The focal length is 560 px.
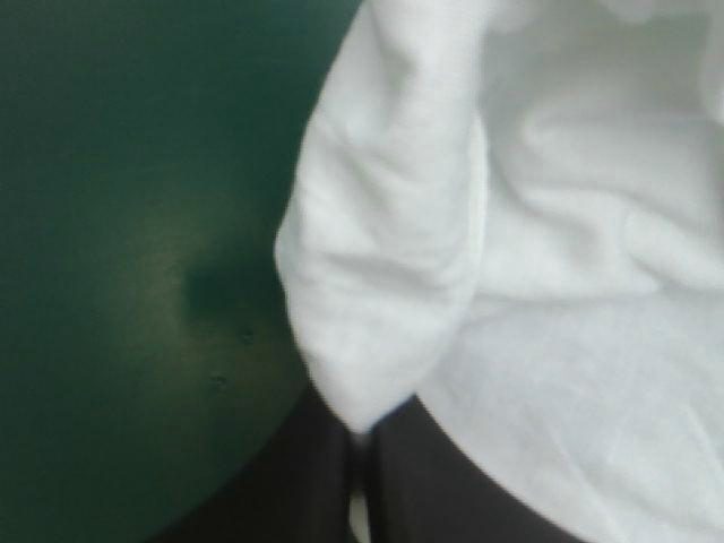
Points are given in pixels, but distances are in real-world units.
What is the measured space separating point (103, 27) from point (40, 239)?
4.8cm

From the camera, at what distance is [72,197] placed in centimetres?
12.3

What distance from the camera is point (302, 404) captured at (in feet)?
0.303

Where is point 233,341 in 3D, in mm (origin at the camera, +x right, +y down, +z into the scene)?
(-28, 22, 127)

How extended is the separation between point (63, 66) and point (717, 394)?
15.2 cm

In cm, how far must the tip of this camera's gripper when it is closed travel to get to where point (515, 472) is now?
3.8

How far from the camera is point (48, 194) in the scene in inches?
4.85

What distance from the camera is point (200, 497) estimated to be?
0.137 m

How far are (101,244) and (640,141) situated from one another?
114 mm

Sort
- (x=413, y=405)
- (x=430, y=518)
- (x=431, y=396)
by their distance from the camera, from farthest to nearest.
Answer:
1. (x=431, y=396)
2. (x=413, y=405)
3. (x=430, y=518)

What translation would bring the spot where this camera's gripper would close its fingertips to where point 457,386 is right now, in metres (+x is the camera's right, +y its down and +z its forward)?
(0.020, -0.001, 0.000)

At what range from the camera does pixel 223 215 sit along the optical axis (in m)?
0.121

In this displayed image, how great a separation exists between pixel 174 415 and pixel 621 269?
0.104 m

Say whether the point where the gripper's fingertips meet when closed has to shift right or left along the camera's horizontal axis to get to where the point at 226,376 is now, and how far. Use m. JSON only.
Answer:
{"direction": "left", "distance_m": 0.032}

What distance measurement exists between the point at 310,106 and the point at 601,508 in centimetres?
10.6

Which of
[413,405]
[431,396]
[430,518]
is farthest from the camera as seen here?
[431,396]

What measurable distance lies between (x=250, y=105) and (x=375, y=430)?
69 mm

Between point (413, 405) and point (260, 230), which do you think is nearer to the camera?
point (413, 405)

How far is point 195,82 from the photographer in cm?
11.5

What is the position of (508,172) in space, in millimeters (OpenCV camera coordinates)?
(30, -14, 111)

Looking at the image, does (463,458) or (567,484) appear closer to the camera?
(463,458)

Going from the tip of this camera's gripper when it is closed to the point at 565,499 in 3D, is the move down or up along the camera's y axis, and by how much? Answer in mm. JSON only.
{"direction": "down", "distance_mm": 24}

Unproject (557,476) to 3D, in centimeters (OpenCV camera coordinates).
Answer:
(4.3, 5.1, 12.3)

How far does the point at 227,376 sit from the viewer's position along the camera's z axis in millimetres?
129

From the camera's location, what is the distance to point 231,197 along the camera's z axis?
12.0 centimetres

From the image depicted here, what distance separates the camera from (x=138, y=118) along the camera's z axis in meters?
0.118
